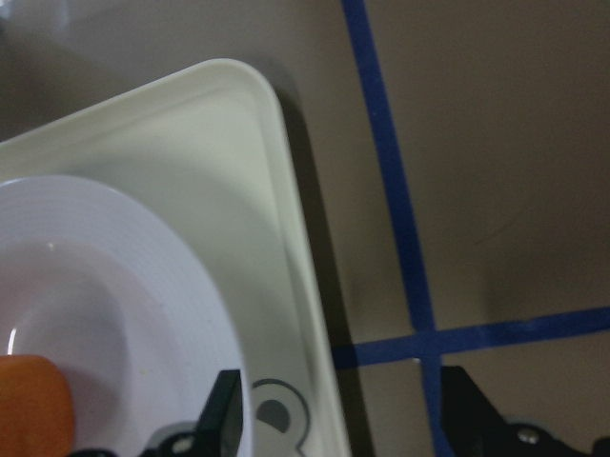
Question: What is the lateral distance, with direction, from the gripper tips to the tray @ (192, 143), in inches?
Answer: Left by 2.8 inches

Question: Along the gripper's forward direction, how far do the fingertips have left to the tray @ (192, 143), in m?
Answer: 0.081 meters

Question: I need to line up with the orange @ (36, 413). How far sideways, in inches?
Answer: Left by 5.7 inches

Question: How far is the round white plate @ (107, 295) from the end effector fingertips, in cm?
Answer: 13.8 centimeters

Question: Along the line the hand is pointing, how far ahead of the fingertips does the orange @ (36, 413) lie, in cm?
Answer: 5.3 centimeters

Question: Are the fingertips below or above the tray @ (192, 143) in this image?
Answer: Below

